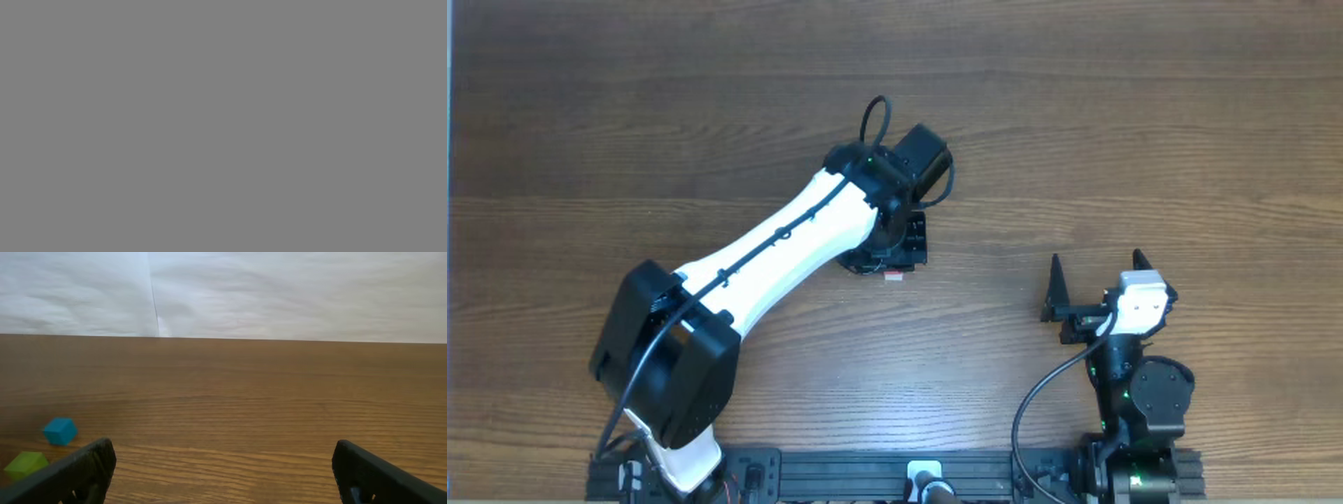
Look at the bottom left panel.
Prompt: How far is it, along the gripper's heading, from the fingertips to the blue cube at (x=60, y=430)?
(A) 12 inches
(B) 6 inches
(C) 22 inches
(D) 41 inches
Response: B

Prompt: How much reach is still needed along the approach axis to get level with the green cube at (x=27, y=463), in inches?
Response: 4 inches

Prompt: You're looking through the wrist camera. How would you move to aim straight at the green cube at (x=27, y=463)?
(A) left 9 inches, then down 5 inches
(B) left 9 inches, then up 5 inches
(C) right 9 inches, then up 5 inches
(D) right 9 inches, then down 5 inches
Response: A

Prompt: Lateral offset, tool tip to the blue cube at (x=60, y=430)?
(A) left 9 inches
(B) right 9 inches
Response: A

